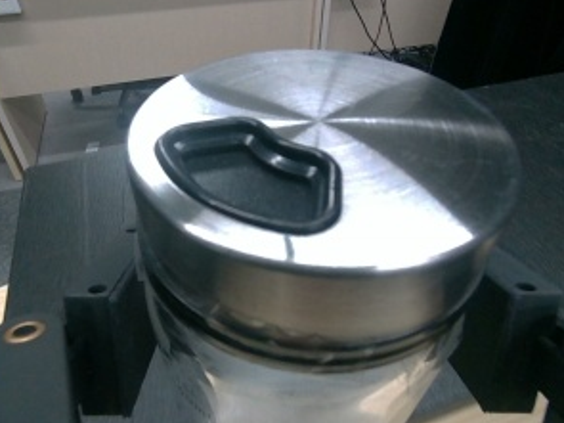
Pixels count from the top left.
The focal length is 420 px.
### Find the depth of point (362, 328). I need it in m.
approximately 0.057 m

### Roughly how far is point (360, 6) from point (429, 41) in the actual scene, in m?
approximately 0.365 m

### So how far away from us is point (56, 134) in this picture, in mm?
approximately 1744 mm

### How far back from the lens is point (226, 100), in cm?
approximately 7.4 cm

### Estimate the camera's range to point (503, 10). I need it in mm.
approximately 1249 mm

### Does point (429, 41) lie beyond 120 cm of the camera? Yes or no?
yes

